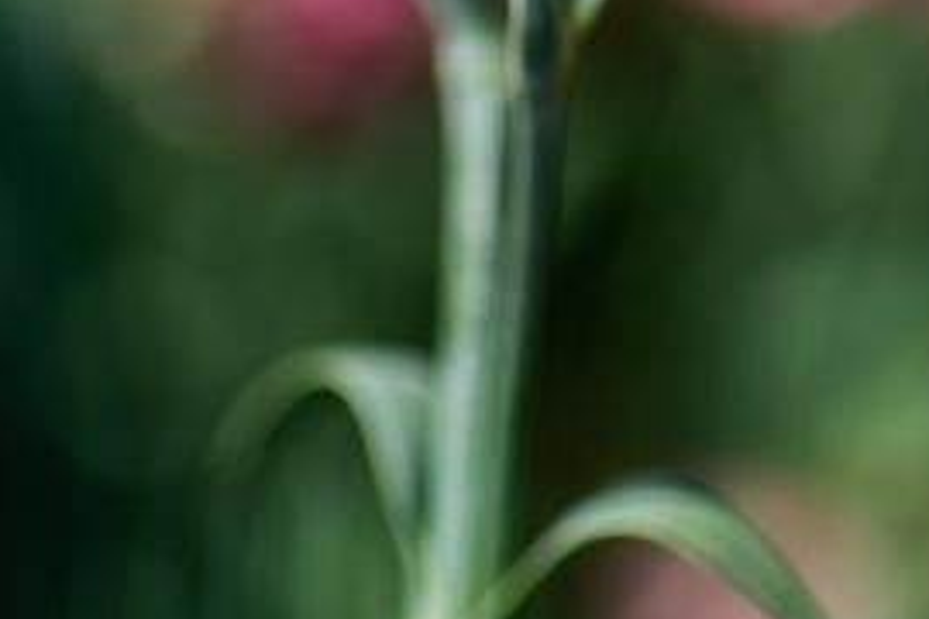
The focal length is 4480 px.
Quick check: how far is the narrow green leaf located at (689, 541) from the green stem located at (483, 335)? Round it. Answer in a sentence. A straight line from the narrow green leaf located at (689, 541) to the green stem located at (483, 335) would be 2 cm long.
Camera distance of the narrow green leaf located at (689, 541)? Round it. Answer in a sentence. The camera is separated from the narrow green leaf located at (689, 541) by 27 cm.
Camera-to-green stem located at (483, 335) range? Round it. Answer in a sentence. The photo places the green stem located at (483, 335) at a depth of 28 cm.
